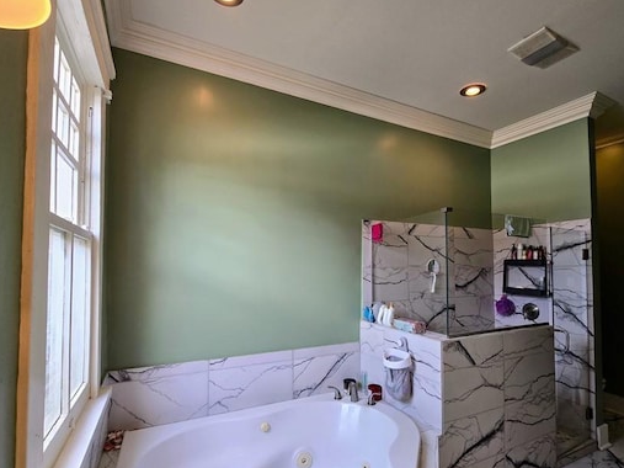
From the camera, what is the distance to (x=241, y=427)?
184 centimetres

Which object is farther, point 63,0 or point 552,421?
point 552,421

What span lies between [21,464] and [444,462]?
1.86 meters

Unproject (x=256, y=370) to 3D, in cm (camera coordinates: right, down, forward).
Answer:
(-36, 90, 205)

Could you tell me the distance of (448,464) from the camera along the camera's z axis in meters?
1.68

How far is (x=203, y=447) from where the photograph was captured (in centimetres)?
175

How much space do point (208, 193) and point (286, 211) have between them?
511 mm

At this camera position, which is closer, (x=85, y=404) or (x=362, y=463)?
(x=85, y=404)

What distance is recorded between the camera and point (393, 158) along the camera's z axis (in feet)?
8.91

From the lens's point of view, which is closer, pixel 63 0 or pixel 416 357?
pixel 63 0

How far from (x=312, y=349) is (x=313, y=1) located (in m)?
2.07

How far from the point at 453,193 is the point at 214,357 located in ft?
8.18

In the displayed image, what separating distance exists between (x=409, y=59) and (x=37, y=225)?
2142mm

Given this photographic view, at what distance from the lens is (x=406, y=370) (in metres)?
1.88

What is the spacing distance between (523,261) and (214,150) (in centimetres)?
272

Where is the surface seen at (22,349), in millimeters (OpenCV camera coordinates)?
(-671, 272, 768)

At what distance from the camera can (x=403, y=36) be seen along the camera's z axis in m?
1.90

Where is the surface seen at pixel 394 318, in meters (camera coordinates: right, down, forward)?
(0.60, 0.62, 2.23)

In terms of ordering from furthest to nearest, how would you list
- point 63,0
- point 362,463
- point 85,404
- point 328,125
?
point 328,125 → point 362,463 → point 85,404 → point 63,0

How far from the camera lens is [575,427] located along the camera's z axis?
238 centimetres

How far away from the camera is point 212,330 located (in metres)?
1.99

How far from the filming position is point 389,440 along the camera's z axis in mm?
1662

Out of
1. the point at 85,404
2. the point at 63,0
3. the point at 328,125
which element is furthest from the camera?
the point at 328,125
